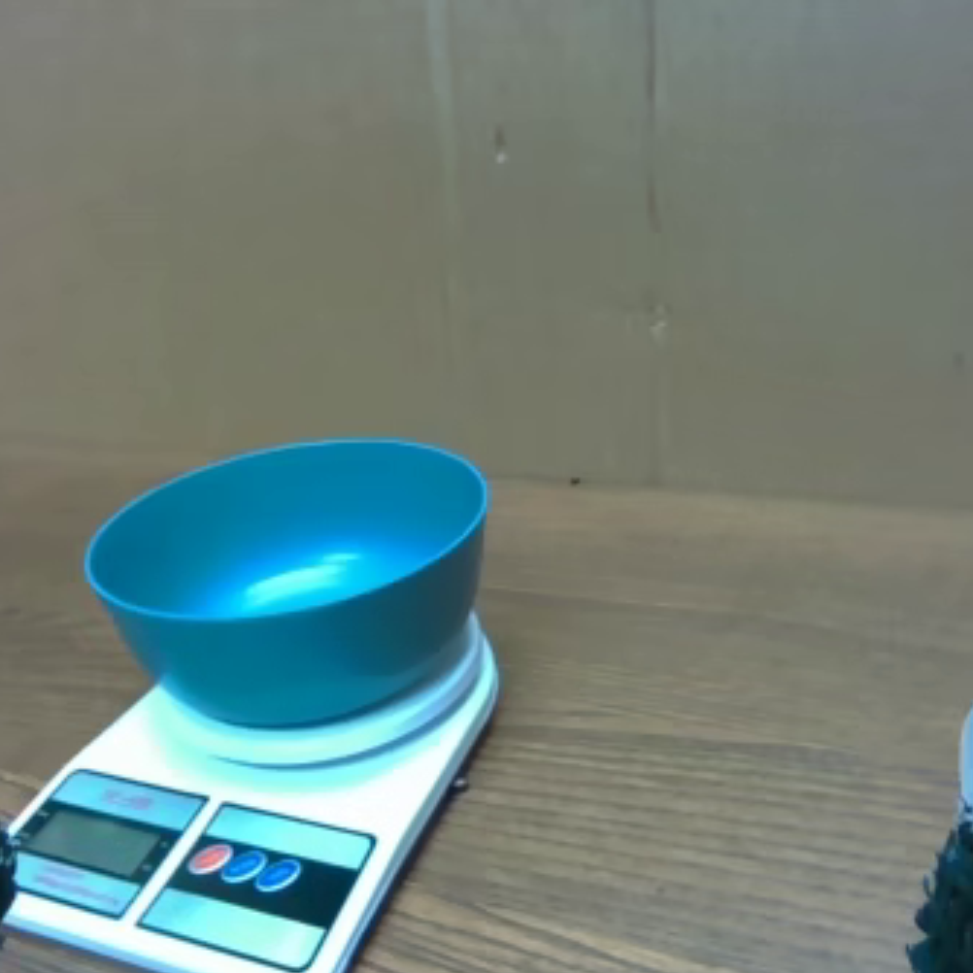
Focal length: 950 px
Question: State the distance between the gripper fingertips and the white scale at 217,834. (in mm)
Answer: 283 mm

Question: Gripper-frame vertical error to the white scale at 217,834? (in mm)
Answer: down by 179 mm

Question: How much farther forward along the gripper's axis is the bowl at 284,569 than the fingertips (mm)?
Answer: 346 mm

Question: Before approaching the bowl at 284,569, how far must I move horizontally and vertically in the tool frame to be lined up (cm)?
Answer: left by 9.9 cm and down by 14.7 cm

